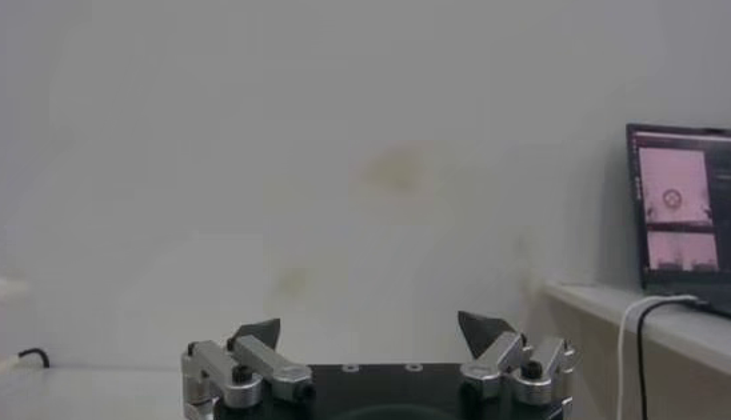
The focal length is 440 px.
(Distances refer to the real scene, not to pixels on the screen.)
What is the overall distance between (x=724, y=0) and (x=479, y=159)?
493 millimetres

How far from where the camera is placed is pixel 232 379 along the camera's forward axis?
0.147 meters

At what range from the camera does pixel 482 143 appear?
0.696 m

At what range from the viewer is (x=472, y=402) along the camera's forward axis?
5.81 inches

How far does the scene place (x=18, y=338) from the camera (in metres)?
0.629

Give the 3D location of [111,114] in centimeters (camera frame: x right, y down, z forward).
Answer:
(-38.1, -14.4, 64.7)

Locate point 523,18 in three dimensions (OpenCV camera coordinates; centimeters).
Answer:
(24.8, -30.2, 70.4)

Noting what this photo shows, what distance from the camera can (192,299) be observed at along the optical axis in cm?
65.0

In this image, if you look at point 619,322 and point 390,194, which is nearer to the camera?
point 619,322

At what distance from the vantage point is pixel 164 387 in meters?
0.585

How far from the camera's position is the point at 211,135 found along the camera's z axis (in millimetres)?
656

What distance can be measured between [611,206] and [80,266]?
0.834 meters

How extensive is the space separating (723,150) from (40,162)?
106.0 centimetres

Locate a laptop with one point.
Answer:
(699, 222)

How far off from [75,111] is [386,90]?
47.0cm

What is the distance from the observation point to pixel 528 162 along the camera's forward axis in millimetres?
705

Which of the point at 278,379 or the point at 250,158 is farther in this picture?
the point at 250,158

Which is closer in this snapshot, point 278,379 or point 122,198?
point 278,379
